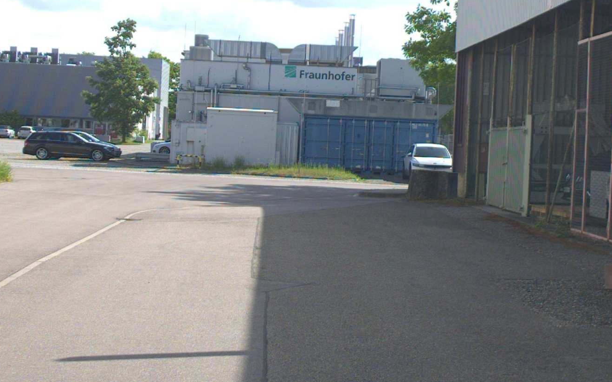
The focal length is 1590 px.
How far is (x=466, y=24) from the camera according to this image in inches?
1922

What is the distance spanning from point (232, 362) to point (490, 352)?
2.04m

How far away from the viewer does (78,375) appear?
10.3m

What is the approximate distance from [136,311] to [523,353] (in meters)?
3.93

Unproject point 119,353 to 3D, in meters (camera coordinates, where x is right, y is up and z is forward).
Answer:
(-1.34, -1.17, 11.42)

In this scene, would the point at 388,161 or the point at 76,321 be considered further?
the point at 388,161

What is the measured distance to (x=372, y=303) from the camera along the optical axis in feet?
49.7

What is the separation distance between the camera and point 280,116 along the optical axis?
70.1m

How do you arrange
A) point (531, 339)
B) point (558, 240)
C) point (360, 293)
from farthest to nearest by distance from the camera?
1. point (558, 240)
2. point (360, 293)
3. point (531, 339)

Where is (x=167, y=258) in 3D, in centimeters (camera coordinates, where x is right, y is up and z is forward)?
(-173, -84, 1980)

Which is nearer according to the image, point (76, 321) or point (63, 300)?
point (76, 321)

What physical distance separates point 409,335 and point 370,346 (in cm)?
73

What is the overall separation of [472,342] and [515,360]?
3.04ft

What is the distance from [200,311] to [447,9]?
39.3m

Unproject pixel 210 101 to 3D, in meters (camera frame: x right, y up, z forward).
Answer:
(-4.62, 4.30, 76.54)

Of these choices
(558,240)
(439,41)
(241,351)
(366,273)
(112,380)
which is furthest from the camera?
(439,41)

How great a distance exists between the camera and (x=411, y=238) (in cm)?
2546

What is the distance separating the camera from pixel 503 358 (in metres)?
11.5

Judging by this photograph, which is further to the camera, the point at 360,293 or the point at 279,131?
the point at 279,131

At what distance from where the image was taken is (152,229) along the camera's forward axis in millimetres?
26372

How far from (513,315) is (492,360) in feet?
9.55

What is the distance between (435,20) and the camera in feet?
173

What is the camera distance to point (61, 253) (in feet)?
66.3
